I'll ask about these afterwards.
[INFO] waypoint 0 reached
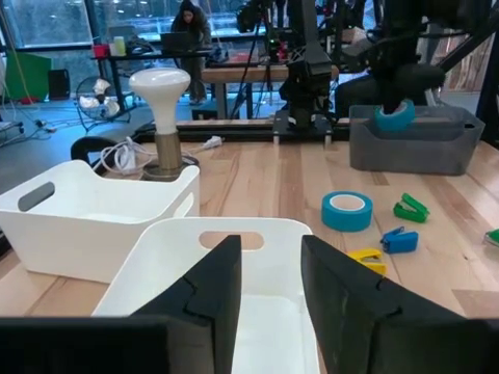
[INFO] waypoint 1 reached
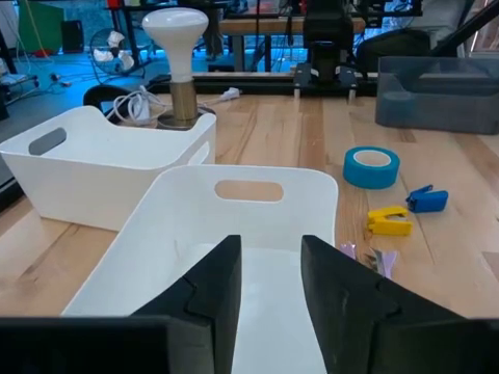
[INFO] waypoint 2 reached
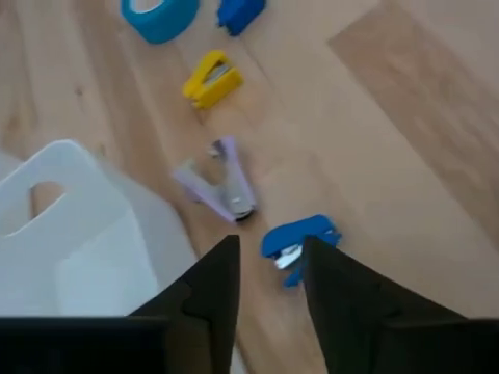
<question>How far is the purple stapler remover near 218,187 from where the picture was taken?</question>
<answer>approx. 20 centimeters</answer>
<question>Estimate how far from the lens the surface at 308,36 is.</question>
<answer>approx. 22 centimeters</answer>
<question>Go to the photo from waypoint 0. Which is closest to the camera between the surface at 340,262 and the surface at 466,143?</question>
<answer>the surface at 340,262</answer>
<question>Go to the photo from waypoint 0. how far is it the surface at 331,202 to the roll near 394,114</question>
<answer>approx. 20 centimeters</answer>
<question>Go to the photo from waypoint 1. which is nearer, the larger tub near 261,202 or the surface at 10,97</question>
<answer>the larger tub near 261,202</answer>
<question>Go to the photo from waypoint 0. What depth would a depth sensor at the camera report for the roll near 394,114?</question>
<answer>approx. 52 centimeters</answer>
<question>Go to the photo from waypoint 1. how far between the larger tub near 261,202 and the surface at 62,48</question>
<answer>approx. 499 centimeters</answer>
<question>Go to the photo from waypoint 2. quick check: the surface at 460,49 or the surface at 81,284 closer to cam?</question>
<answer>the surface at 460,49</answer>
